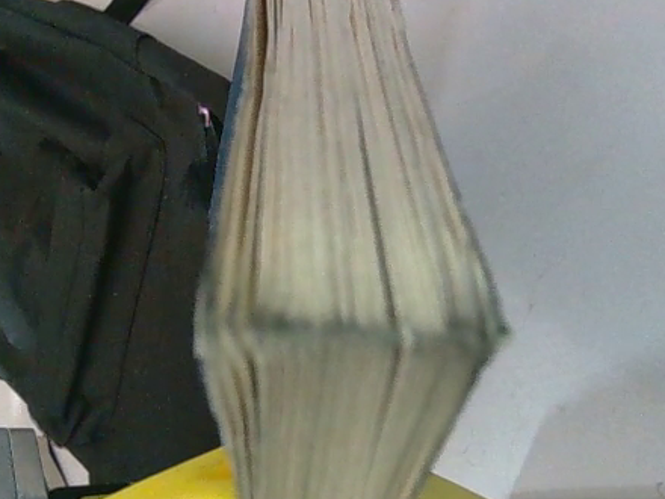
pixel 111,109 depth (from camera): 33.6 cm.
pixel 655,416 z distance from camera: 21.8 cm.
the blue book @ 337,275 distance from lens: 4.7 cm.
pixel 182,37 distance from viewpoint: 37.9 cm.
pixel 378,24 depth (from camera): 6.5 cm.
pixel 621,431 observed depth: 22.5 cm.
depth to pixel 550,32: 23.7 cm.
